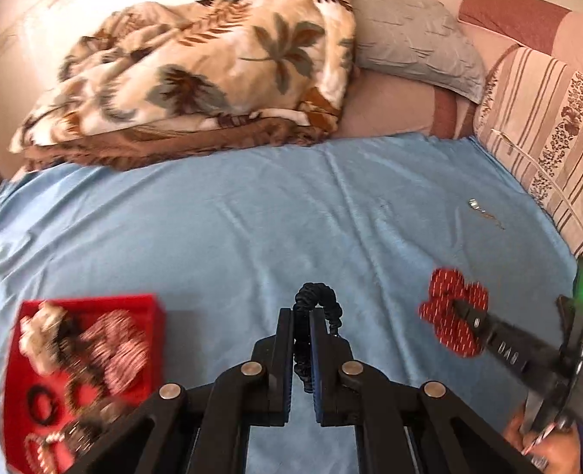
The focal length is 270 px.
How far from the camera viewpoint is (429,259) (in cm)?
31.6

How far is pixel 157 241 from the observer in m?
0.332

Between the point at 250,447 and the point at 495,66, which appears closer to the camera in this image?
the point at 250,447

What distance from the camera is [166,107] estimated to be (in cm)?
38.4

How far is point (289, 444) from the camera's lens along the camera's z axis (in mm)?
179

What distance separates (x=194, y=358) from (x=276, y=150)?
0.388 m

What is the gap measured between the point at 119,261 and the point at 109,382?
0.174 m

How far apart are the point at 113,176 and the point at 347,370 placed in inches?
21.68

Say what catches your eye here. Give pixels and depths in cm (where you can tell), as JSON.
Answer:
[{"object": "blue sheet", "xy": [261, 226], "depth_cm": 35.3}, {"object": "black hair tie", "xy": [319, 299]}]

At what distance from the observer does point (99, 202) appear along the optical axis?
0.384 m

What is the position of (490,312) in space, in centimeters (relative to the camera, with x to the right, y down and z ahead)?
(25.6, 9.5, 25.8)

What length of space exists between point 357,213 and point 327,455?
309 millimetres

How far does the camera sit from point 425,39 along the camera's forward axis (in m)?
0.392

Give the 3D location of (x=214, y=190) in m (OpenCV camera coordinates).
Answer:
(-0.122, -0.073, 0.403)

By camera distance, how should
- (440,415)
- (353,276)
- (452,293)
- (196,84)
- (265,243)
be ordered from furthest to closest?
(196,84)
(265,243)
(353,276)
(452,293)
(440,415)

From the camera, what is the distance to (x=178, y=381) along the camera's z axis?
215 mm

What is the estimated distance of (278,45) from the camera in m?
0.368

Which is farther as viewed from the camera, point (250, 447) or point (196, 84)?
point (196, 84)
